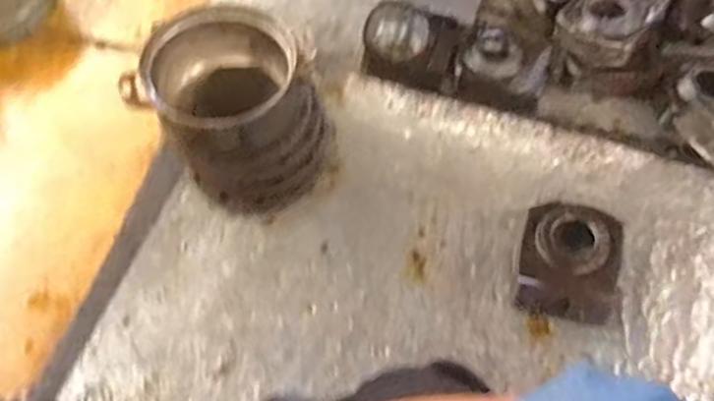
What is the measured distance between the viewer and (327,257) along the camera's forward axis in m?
1.11

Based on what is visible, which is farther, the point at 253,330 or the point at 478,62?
the point at 478,62

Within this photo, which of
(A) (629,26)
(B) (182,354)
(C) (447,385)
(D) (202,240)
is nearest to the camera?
(C) (447,385)

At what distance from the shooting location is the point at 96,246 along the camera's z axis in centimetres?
116.8

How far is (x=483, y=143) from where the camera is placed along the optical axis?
47.01 inches

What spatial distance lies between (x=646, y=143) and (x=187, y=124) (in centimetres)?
94.6

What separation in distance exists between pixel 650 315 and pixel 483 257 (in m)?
0.30

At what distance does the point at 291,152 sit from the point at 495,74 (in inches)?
18.31

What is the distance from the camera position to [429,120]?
47.63 inches

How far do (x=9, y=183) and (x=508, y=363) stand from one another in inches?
43.02

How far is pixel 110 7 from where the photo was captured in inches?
58.08

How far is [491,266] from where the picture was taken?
3.646ft

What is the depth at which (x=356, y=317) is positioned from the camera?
106.1 centimetres

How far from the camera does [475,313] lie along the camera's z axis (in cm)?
106.8

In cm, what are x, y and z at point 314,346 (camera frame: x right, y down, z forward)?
(-7.3, 24.9, 103.6)

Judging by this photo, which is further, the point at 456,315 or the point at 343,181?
the point at 343,181

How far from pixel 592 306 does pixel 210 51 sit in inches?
30.94

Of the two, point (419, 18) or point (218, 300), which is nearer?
point (218, 300)

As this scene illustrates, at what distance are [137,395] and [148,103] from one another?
46.5 centimetres

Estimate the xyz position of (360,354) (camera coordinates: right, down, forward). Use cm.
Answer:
(0.6, 26.1, 103.0)

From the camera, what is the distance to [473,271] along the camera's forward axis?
1.11m

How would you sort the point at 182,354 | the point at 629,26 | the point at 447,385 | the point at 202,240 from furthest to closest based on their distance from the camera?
the point at 629,26
the point at 202,240
the point at 182,354
the point at 447,385

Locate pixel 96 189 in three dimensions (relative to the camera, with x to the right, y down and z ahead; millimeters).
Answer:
(-529, -23, 1236)
